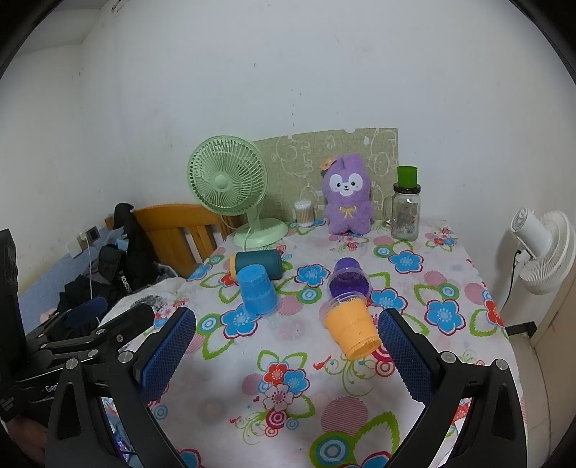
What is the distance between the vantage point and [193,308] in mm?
443

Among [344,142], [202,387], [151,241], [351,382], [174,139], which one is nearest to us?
[351,382]

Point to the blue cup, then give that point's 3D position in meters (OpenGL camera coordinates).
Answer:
[257, 290], at (-0.048, -0.075, -0.374)

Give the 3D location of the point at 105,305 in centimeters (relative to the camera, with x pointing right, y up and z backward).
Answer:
(-19.8, -6.5, -17.8)

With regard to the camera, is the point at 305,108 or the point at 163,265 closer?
the point at 305,108

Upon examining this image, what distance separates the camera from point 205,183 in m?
0.53

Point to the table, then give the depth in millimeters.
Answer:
[360,425], 192 millimeters

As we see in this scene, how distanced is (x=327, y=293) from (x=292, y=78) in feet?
1.95

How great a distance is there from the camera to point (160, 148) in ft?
2.45

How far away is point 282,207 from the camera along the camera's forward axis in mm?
749

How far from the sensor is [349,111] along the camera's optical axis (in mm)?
528

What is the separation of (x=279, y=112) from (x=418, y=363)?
0.69 m

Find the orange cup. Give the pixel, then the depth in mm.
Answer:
(353, 331), 267 mm

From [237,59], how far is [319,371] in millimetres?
831

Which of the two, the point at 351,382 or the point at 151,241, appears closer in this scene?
the point at 351,382

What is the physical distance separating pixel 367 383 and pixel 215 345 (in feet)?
0.84

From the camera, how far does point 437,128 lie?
1.525 feet

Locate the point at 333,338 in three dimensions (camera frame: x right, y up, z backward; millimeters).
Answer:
(69, -133, -296)

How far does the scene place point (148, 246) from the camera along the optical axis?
3.164 ft

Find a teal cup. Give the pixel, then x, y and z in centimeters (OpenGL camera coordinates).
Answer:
(257,268), at (-5.0, -4.0, -39.4)

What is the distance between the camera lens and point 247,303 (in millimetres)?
390
